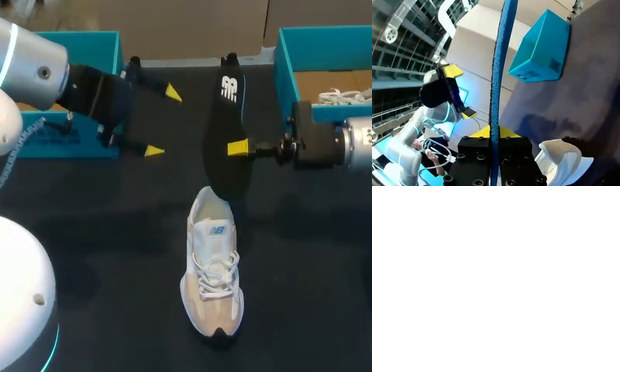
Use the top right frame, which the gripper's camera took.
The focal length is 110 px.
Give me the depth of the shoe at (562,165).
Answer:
approx. 0.4 ft
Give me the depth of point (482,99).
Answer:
approx. 6.7 ft
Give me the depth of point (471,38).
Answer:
approx. 5.2 ft
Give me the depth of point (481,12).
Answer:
approx. 5.3 ft
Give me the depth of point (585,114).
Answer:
approx. 0.7 ft
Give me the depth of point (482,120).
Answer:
approx. 6.8 ft
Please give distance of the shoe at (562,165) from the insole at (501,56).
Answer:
approx. 0.6 ft
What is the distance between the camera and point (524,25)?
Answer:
approx. 5.8 ft
